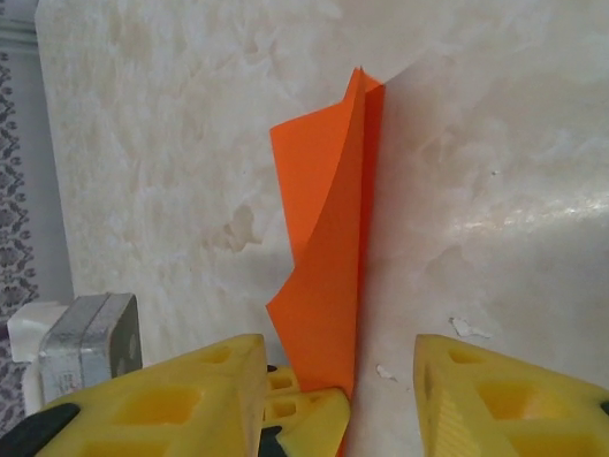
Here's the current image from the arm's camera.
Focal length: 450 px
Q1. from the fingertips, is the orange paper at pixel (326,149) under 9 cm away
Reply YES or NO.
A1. NO

